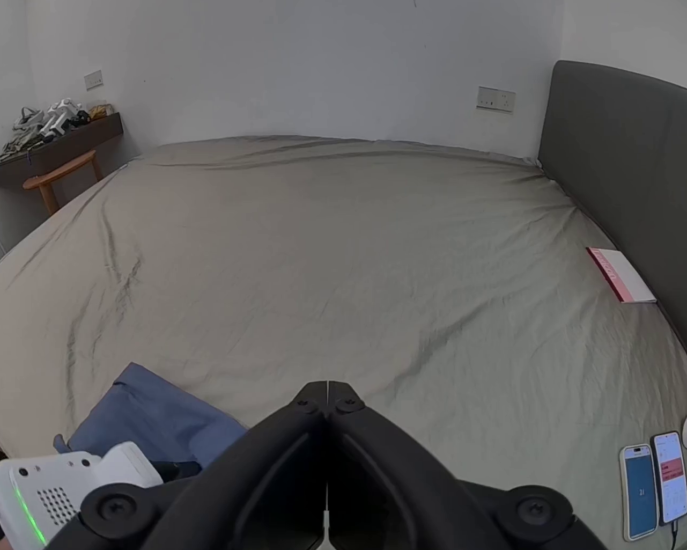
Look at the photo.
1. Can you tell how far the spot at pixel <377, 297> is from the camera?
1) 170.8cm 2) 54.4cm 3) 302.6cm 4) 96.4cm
2)
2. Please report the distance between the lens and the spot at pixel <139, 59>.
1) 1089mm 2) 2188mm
1)
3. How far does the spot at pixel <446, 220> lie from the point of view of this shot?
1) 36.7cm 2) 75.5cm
2)
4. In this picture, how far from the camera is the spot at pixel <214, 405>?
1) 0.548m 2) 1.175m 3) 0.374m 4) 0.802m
3)
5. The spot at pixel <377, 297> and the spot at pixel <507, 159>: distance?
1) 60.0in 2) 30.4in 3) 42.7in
3)
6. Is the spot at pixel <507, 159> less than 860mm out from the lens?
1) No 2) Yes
1)
